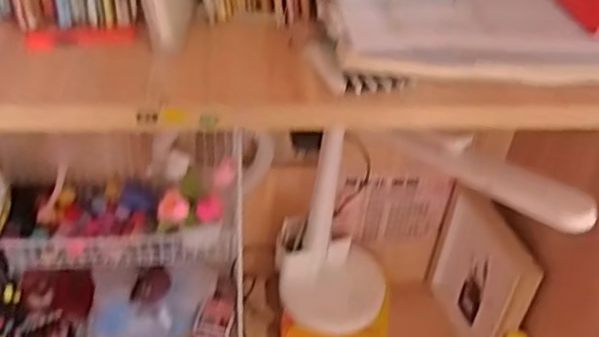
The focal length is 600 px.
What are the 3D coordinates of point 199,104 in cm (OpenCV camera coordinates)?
(-6.1, -4.0, 37.0)

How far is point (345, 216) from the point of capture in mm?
839

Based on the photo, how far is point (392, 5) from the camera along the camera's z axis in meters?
0.417

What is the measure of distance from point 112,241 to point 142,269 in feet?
0.205

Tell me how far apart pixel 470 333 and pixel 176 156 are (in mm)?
482

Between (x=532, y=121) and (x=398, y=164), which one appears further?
(x=398, y=164)

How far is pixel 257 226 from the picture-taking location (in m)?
0.830

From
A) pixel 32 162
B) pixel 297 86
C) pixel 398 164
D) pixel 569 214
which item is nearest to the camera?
pixel 297 86

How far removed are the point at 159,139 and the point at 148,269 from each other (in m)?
0.170

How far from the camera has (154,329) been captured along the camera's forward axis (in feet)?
2.477

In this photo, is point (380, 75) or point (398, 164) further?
point (398, 164)

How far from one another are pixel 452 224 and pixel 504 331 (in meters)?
0.164

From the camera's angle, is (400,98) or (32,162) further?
(32,162)

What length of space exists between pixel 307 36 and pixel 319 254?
16.66 inches

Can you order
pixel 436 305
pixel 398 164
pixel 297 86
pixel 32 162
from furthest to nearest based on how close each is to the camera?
pixel 436 305 > pixel 398 164 > pixel 32 162 > pixel 297 86

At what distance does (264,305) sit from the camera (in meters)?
0.855

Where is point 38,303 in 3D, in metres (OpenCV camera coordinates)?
(-0.343, 0.176, 0.824)

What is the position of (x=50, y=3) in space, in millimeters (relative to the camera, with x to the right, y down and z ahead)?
(-170, -113, 414)

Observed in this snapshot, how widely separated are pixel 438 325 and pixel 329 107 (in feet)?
2.031

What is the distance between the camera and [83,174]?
0.738m

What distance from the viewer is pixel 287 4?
1.452 feet

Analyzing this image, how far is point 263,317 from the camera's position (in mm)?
851

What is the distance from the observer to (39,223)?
2.337 feet
